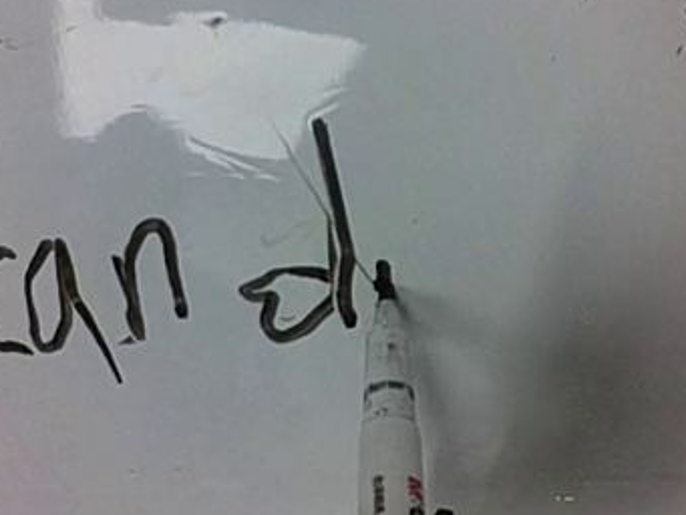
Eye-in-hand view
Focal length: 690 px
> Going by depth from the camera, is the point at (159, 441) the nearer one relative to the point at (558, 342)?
no
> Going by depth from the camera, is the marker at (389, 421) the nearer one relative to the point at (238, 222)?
yes
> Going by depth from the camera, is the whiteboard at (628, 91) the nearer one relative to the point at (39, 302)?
yes
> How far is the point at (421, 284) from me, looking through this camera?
about 130 millimeters
